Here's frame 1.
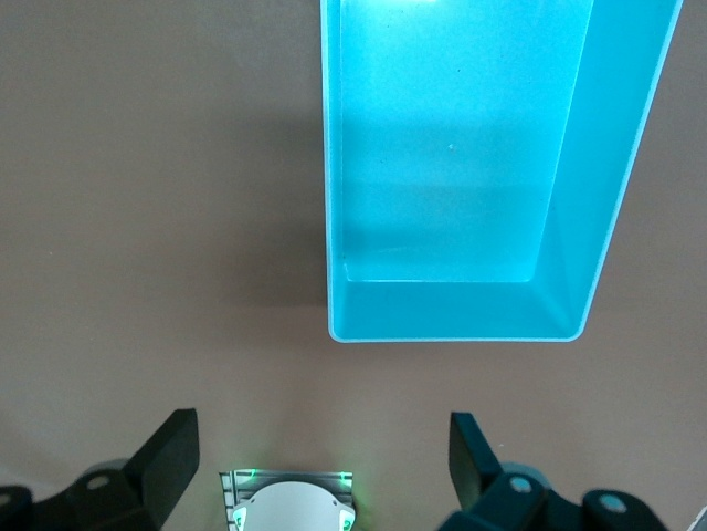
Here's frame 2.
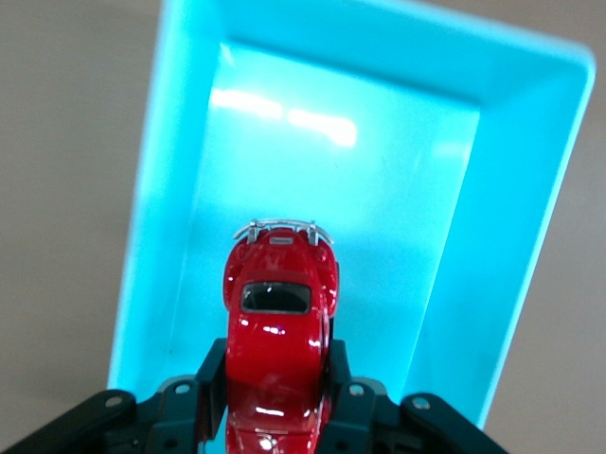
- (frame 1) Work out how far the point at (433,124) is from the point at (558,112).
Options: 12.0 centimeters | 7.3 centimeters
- 12.0 centimeters
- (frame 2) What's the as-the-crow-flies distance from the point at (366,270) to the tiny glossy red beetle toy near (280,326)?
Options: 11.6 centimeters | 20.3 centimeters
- 20.3 centimeters
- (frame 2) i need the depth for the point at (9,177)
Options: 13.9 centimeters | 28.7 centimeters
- 28.7 centimeters
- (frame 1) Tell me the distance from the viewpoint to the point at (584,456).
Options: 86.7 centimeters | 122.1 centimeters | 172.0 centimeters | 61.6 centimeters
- 61.6 centimeters
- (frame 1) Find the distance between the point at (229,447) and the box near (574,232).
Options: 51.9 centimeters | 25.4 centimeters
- 51.9 centimeters
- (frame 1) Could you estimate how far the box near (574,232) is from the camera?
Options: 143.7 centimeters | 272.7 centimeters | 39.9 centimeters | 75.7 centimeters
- 39.9 centimeters
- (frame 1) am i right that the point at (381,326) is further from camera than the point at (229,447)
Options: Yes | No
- No
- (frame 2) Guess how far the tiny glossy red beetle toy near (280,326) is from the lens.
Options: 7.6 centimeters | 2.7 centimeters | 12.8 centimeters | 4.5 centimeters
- 12.8 centimeters
